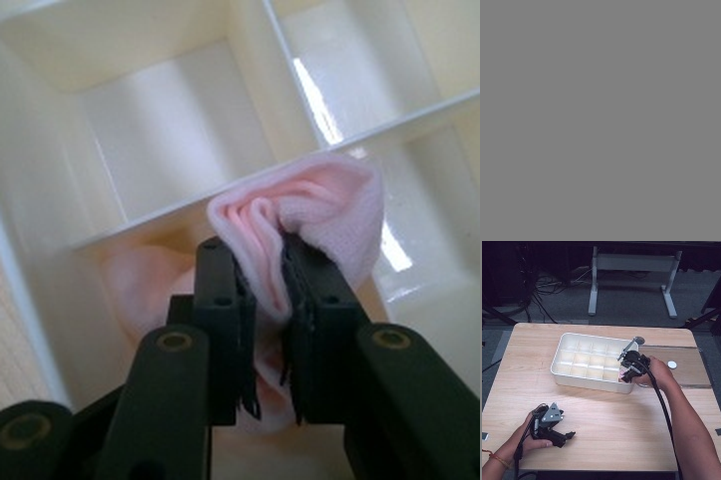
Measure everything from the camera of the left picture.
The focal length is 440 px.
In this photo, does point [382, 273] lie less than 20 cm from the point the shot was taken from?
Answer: Yes.
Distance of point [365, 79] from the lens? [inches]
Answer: 6.2
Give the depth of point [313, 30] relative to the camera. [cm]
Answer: 15.6
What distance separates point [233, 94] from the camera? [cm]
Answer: 15.3
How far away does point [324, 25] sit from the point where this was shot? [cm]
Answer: 15.7
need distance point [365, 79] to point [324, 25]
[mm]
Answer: 24
